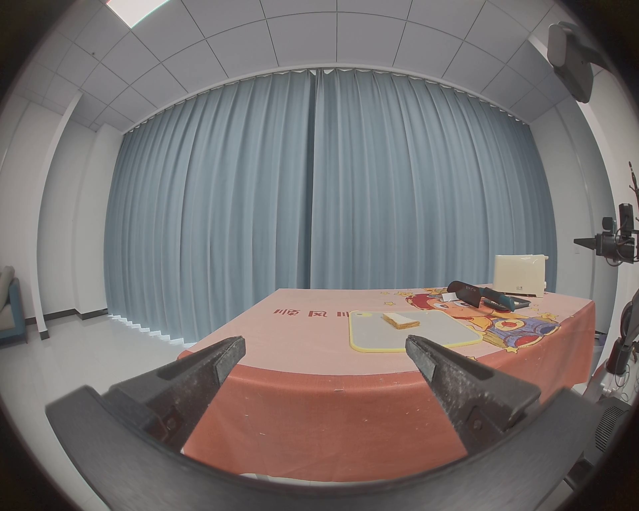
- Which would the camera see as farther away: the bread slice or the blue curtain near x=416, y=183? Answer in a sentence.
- Of the bread slice and the blue curtain near x=416, y=183, the one sitting further away is the blue curtain.
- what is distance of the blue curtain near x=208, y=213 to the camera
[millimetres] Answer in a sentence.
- The range from the camera to the blue curtain near x=208, y=213 is 1333 mm.
